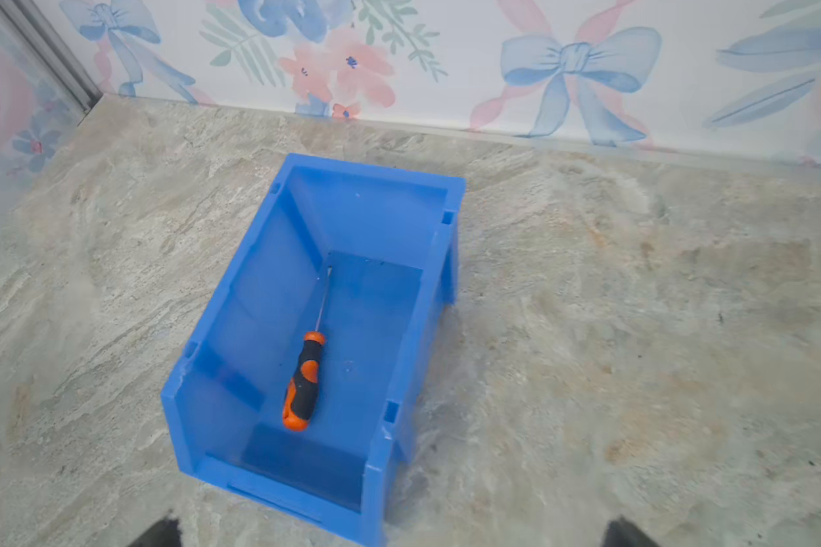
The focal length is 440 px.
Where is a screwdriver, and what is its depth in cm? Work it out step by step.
Position in the image: (302, 392)
Edge pixels: (293, 430), (329, 286)
Size in pixels = √((329 - 293)² + (430 - 286)²) = 148 px
Actual size ≈ 13.1 cm
Depth = focal length × actual size / size in pixels = 440 × 13.1 / 148 = 38.9 cm
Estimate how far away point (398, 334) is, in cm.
40.0
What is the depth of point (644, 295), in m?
0.39
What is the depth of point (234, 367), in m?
0.34
